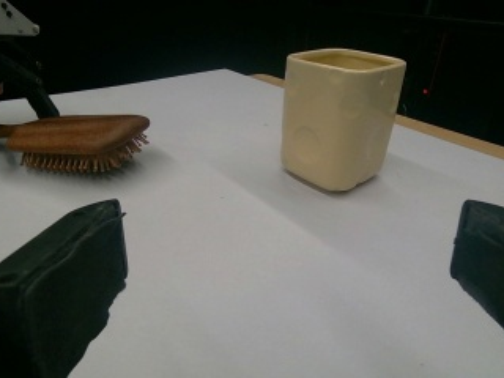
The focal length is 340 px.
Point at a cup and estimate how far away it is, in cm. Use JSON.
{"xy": [344, 82], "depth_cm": 25.4}
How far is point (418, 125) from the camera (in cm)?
52.1
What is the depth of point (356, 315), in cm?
20.0
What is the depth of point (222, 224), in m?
0.272
